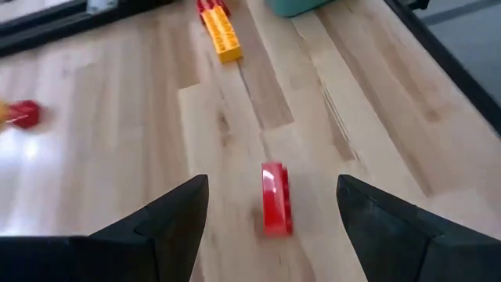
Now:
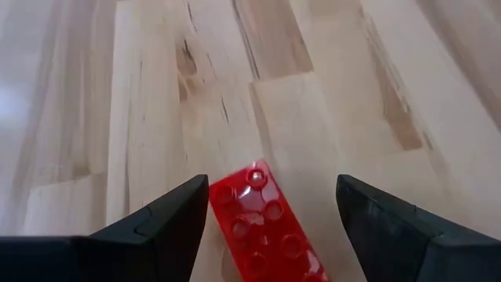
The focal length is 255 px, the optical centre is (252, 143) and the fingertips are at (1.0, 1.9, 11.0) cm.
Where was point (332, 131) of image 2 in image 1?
[305, 155]
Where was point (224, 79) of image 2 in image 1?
[245, 132]
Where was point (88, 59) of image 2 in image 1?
[169, 128]
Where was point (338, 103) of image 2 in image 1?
[308, 138]
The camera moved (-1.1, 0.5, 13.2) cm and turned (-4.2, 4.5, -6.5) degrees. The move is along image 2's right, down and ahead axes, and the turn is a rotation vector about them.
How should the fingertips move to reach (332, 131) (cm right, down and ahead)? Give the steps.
Match in image 1: (305, 155)
Lens distortion: small
Corrected for the turn = (305, 155) rotated by (4.2, -4.5, 6.5) degrees = (284, 141)
Parallax in x = 284 − 332 = -48 px
Pixels from centre = 284 − 252 = 32 px
Depth = (focal length × move right − pixels from centre × move ahead) / parallax = (255 × (-1.1) − 32 × 13.2) / (-48) = (-280.5 − 422.4) / (-48) = -702.9 / (-48) = 14.6 cm
Right of the camera = (x − centre x) × depth / focal length = (332 − 252) × 14.6 / 255 = 4.6 cm
Down from the camera = (y − centre y) × depth / focal length = (131 − 143) × 14.6 / 255 = -0.7 cm
From the fingertips = (right, down, depth) − fingertips = (4.6, -0.7, 14.6) − (1.0, 1.9, 11.0) = (3.6, -2.6, 3.6) cm
Between the fingers? no
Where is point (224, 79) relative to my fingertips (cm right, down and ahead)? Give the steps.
Match in image 1: (245, 132)
Lens distortion: small
Corrected for the turn = (245, 132) rotated by (4.2, -4.5, 6.5) degrees = (227, 111)
Parallax in y = 111 − 79 = 32 px
Pixels from centre = 111 − 143 = -32 px
Depth = (focal length × move down − pixels from centre × move ahead) / parallax = (255 × 0.5 − (-32) × 13.2) / 32 = (127.5 − (-422.4)) / 32 = 549.9 / 32 = 17.2 cm
Right of the camera = (x − centre x) × depth / focal length = (224 − 252) × 17.2 / 255 = -1.9 cm
Down from the camera = (y − centre y) × depth / focal length = (79 − 143) × 17.2 / 255 = -4.3 cm
From the fingertips = (right, down, depth) − fingertips = (-1.9, -4.3, 17.2) − (1.0, 1.9, 11.0) = (-2.9, -6.2, 6.2) cm
Between the fingers? no
